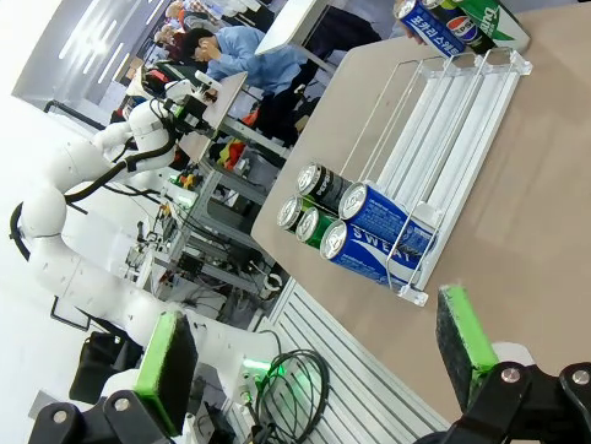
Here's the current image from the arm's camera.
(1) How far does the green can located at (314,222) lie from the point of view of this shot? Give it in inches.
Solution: Approximately 23.8 inches.
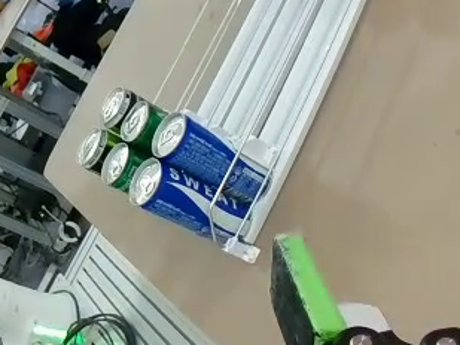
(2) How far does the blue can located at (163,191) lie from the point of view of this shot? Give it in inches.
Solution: Approximately 20.9 inches.
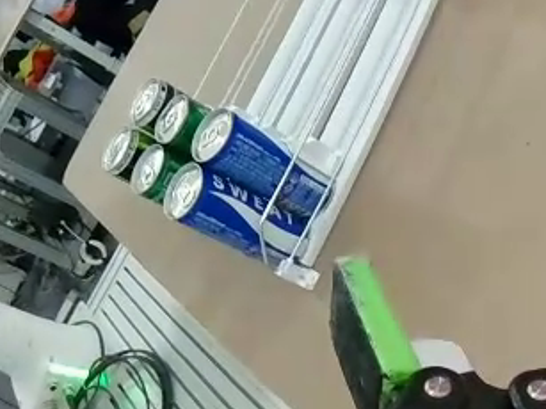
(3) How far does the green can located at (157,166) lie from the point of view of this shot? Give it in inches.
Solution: Approximately 23.8 inches.
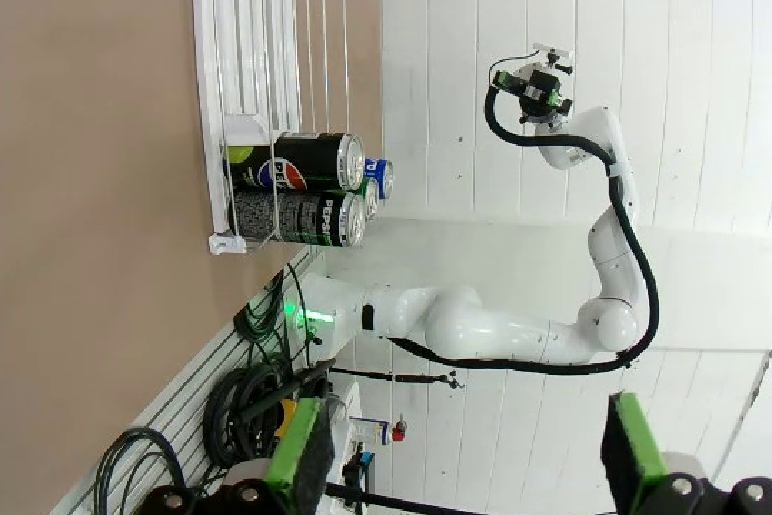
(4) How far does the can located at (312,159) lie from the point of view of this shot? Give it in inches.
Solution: Approximately 18.7 inches.
